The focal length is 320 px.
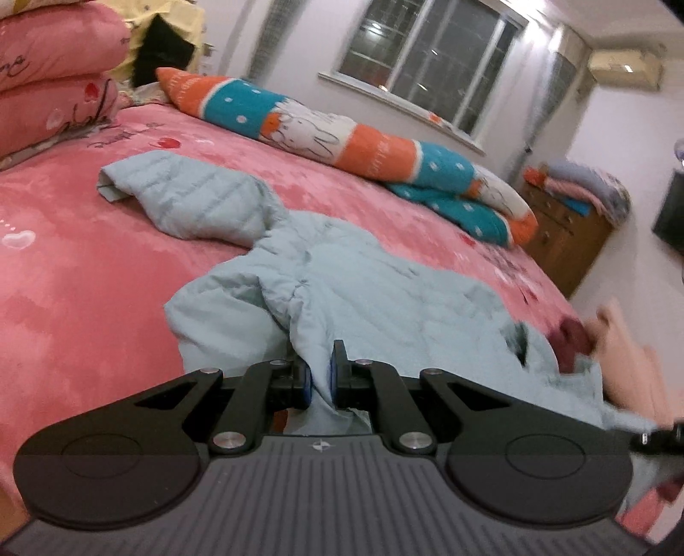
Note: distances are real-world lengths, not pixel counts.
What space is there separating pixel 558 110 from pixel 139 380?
9.722ft

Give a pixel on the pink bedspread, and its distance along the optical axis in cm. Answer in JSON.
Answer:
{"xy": [77, 291], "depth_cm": 24.4}

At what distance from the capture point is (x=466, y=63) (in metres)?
2.012

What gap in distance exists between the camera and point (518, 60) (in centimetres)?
182.3

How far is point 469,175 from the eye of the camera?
38.99 inches

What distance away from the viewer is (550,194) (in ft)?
5.667

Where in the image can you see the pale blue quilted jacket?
(385, 291)

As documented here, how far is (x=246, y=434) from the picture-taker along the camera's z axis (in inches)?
2.42

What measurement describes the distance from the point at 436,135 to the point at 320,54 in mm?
1098

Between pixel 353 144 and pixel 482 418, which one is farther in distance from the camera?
pixel 353 144

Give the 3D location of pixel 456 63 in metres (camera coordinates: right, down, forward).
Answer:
(1.039, -1.676, 2.029)

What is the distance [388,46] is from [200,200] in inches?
96.75

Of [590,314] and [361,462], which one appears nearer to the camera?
[361,462]

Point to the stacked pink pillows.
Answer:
(51, 77)

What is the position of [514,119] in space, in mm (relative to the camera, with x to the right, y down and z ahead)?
(1497, -1213, 2034)

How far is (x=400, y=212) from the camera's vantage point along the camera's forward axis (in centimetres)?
84.3

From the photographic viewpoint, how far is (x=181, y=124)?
83.6cm

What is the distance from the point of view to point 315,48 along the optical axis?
1.980 metres

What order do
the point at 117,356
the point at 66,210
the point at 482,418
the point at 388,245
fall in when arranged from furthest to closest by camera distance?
the point at 388,245 > the point at 66,210 > the point at 117,356 > the point at 482,418

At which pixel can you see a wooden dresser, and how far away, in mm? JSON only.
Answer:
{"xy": [569, 239], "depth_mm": 1486}

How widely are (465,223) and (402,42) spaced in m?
1.961
